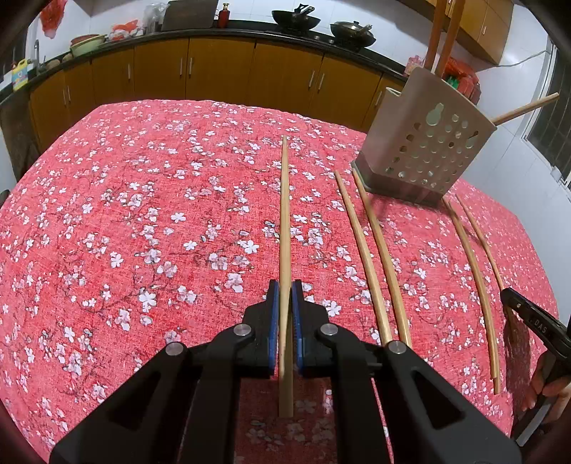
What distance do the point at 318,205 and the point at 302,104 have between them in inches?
48.16

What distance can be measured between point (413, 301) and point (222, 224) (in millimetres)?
156

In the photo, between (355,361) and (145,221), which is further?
(145,221)

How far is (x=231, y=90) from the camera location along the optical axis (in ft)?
3.477

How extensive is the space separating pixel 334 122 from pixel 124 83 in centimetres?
140.7

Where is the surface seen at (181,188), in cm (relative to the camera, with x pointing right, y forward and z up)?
(-8.5, 16.4, 3.5)

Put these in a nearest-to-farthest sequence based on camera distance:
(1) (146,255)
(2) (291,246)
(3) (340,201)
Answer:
1. (1) (146,255)
2. (2) (291,246)
3. (3) (340,201)

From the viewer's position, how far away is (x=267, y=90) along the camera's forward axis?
42.59 inches

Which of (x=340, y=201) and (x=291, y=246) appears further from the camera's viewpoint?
(x=340, y=201)

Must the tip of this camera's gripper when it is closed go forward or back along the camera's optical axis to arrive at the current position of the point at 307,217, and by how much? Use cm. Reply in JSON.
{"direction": "forward", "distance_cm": 4.4}

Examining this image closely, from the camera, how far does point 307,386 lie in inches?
3.79

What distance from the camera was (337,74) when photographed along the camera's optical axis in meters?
0.997

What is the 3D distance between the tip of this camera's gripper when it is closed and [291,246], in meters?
0.033

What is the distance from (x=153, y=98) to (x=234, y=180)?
137.8 centimetres

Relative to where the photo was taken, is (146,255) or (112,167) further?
(112,167)

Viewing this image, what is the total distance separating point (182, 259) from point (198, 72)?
1299 mm

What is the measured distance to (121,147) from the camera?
183mm

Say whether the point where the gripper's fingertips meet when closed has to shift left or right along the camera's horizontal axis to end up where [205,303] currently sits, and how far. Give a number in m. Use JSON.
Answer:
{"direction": "left", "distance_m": 0.044}

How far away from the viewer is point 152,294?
0.354ft

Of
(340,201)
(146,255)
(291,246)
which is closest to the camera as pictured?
(146,255)

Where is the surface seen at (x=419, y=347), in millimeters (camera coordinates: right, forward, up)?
(96, 120, -83)

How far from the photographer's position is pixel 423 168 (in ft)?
0.646

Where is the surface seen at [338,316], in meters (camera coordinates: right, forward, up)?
(0.033, 0.127, -0.052)

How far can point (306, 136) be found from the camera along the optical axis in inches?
10.54

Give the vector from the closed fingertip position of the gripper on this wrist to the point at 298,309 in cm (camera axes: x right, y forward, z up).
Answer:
(0.6, -4.1, 0.2)

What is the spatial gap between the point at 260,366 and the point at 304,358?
1.4 centimetres

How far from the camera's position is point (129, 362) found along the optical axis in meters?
0.079
